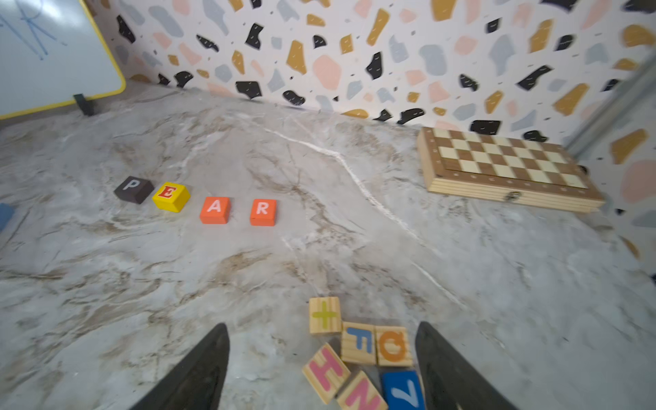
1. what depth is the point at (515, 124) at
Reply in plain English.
It's about 0.452 m away.
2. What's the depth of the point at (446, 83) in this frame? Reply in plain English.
Somewhere near 0.424 m.
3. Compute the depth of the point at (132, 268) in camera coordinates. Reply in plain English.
Somewhere near 0.247 m.
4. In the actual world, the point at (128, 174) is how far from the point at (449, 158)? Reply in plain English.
Just about 0.474 m.
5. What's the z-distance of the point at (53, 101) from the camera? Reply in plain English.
That's 0.379 m.
